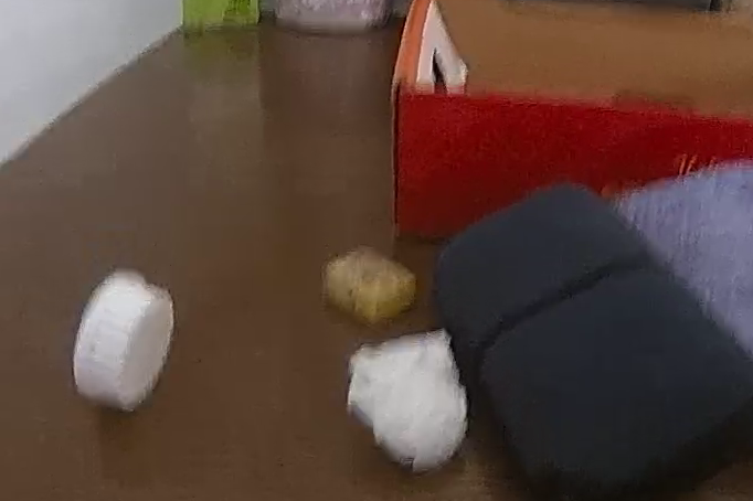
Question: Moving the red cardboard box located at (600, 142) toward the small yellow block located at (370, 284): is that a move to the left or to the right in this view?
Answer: left

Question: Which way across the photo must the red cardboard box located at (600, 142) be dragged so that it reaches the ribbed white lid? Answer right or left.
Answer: left

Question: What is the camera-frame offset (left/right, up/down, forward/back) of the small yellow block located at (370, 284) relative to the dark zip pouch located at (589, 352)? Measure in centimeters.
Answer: left 7.3 centimeters / up 2.6 centimeters / forward 7.2 centimeters

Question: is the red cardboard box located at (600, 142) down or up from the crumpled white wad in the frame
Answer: up

